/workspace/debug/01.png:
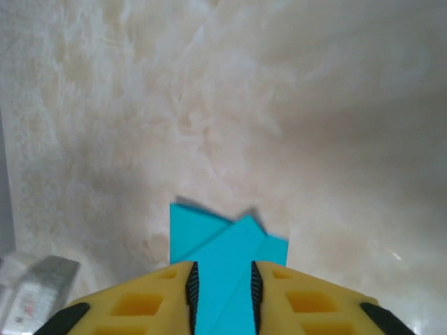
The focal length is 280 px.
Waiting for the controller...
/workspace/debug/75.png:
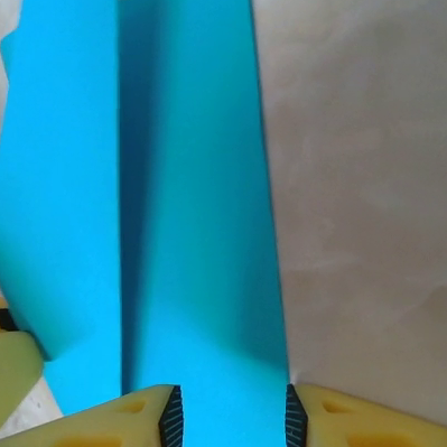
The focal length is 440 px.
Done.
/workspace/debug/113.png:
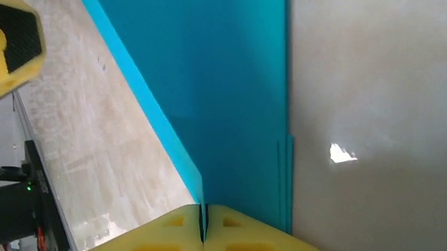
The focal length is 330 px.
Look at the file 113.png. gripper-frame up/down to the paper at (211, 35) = 2 in up
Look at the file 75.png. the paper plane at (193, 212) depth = 4 in
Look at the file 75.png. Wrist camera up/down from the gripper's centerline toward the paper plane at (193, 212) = up
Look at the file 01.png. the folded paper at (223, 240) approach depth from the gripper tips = 3 in
